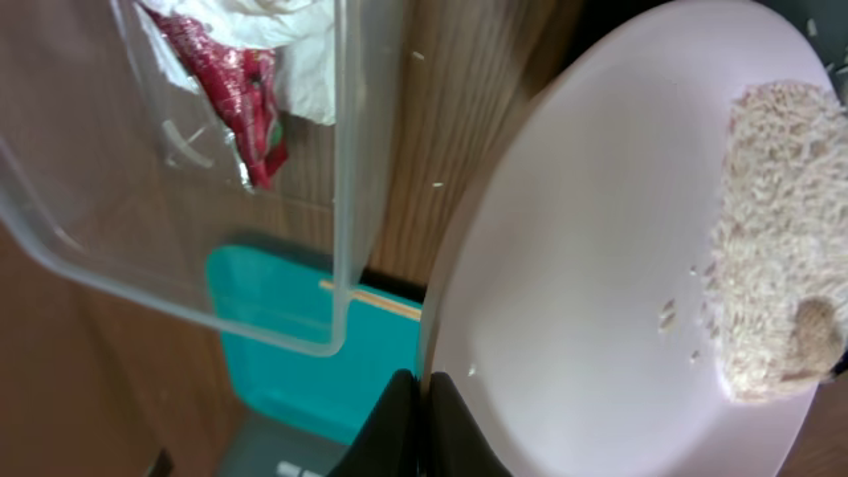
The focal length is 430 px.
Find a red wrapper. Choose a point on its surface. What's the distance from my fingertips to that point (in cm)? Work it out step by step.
Where the fingertips would meet: at (419, 394), depth ≈ 9.5 cm
Red wrapper: at (233, 70), depth ≈ 21.0 cm
Forward = object depth - fingertip depth = 21.0 - 9.5 = 11.5 cm
Right of the fingertips ≈ -9.1 cm
Down from the fingertips ≈ -11.6 cm
Straight-line distance = sqrt(forward^2 + right^2 + down^2) = sqrt(11.5^2 + (-9.1)^2 + (-11.6)^2) = 18.7 cm
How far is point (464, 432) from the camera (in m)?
0.066
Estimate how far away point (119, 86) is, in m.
0.259
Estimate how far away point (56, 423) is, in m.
0.530
